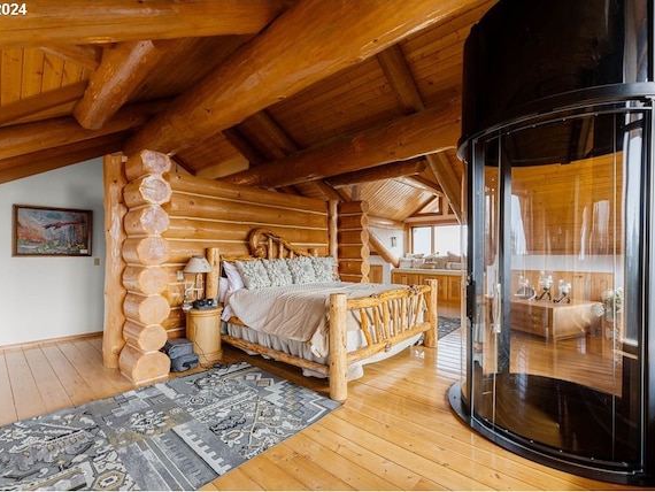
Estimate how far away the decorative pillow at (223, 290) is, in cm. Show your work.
Edge pixels: (224, 277), (223, 303)
True size ≈ 35.3 cm
Size in the image = sqrt((224 - 223)^2 + (303 - 277)^2) = 26 px
Focal length ≈ 330 px
Depth = focal length * true size / size in the image = 330 * 35.3 / 26 = 448.0 cm
